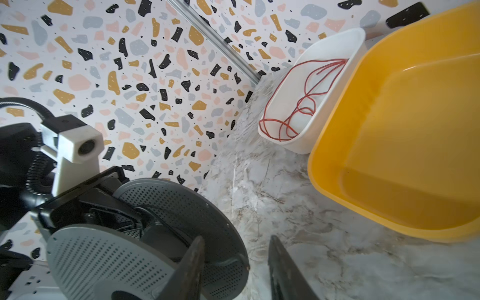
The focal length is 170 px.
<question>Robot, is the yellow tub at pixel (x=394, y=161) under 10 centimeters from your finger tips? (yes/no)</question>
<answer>no</answer>
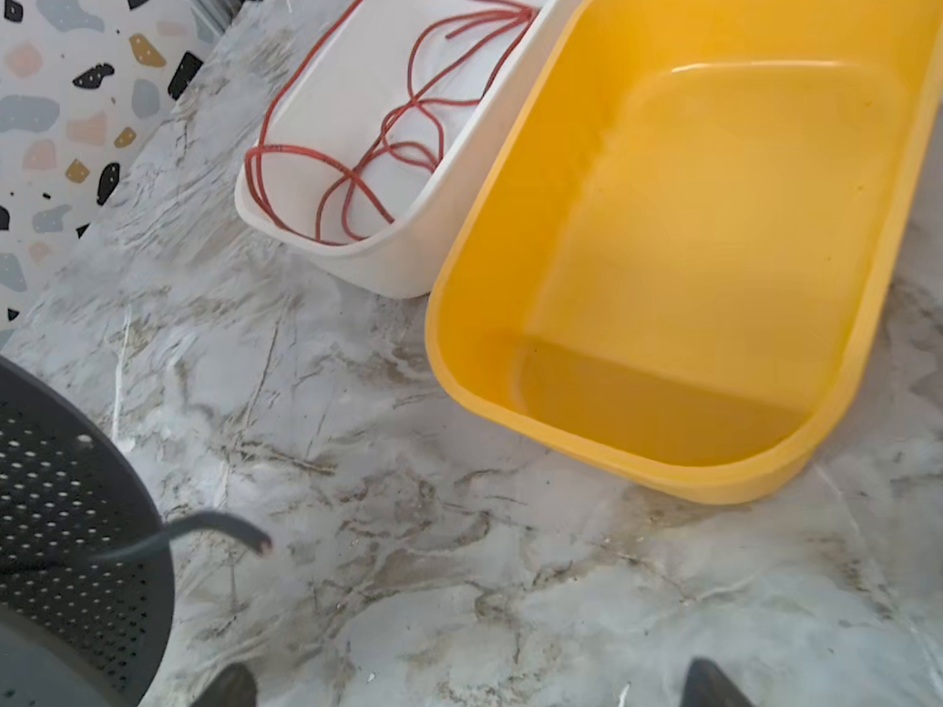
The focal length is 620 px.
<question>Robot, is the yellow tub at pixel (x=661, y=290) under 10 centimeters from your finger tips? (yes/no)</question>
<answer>no</answer>
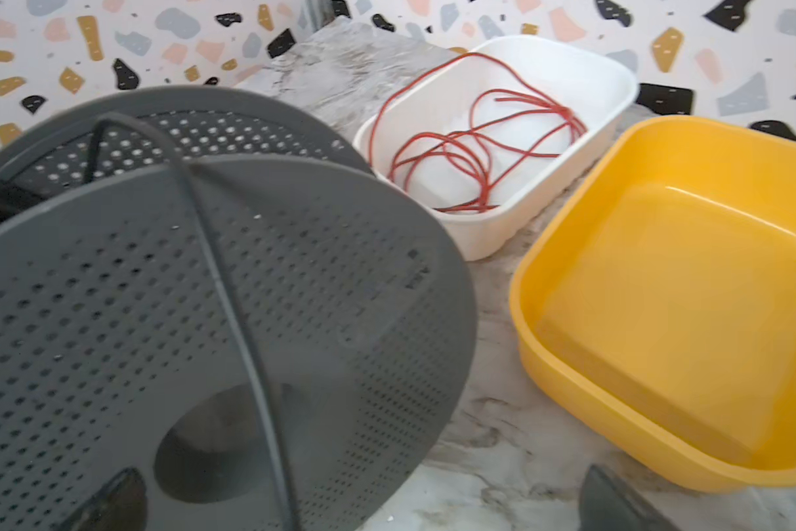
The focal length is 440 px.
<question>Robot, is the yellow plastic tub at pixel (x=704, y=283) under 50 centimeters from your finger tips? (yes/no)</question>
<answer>yes</answer>
